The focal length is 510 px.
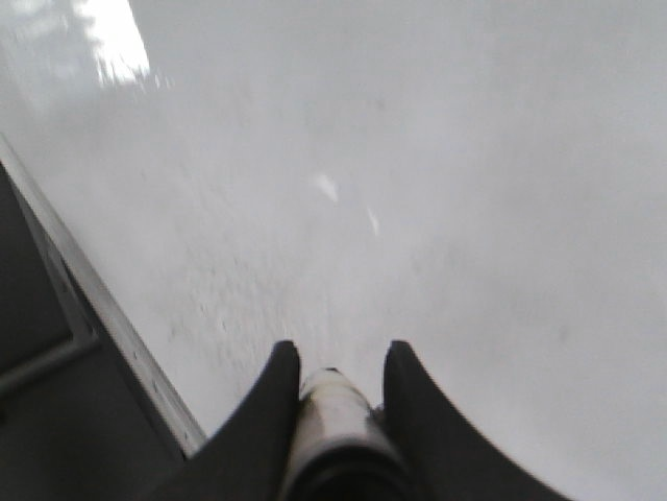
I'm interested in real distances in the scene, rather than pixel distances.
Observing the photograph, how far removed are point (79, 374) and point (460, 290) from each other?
3.717ft

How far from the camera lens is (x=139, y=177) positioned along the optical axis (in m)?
0.426

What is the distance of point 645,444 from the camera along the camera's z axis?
224 mm

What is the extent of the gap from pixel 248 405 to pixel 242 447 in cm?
1.3

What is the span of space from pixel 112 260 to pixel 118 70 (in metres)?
0.171

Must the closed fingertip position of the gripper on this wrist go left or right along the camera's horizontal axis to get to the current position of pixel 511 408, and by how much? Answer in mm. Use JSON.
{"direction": "right", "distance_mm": 85}

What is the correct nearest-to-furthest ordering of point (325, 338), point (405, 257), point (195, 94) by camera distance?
1. point (405, 257)
2. point (325, 338)
3. point (195, 94)

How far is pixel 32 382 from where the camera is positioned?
1.136 metres

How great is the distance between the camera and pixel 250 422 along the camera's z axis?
81mm

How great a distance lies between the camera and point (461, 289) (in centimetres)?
27.6

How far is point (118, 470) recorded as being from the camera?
3.556ft

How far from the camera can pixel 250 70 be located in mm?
376

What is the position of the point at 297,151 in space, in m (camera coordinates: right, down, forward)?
(-0.027, -0.060, 0.346)

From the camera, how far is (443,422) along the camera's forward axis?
77 mm

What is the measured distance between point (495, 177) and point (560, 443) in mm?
134

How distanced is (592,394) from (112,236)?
37.1 centimetres

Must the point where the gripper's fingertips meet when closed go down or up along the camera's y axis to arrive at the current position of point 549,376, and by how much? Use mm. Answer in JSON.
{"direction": "down", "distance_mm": 34}

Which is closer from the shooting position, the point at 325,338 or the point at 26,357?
the point at 325,338

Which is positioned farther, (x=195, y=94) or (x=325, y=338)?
(x=195, y=94)

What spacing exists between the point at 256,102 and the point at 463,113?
15.6cm

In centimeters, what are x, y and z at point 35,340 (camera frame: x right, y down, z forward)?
(-63.6, 21.3, 108.5)

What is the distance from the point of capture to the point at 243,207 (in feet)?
1.199

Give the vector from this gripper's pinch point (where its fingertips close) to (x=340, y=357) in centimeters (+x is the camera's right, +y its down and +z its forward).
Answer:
(0.1, 3.9, 19.1)

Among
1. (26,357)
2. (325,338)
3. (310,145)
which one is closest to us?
(325,338)

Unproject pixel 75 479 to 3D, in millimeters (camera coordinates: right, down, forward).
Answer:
(-561, 513, 1101)

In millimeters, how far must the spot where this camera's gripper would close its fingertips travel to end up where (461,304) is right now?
170

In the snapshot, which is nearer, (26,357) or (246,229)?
(246,229)
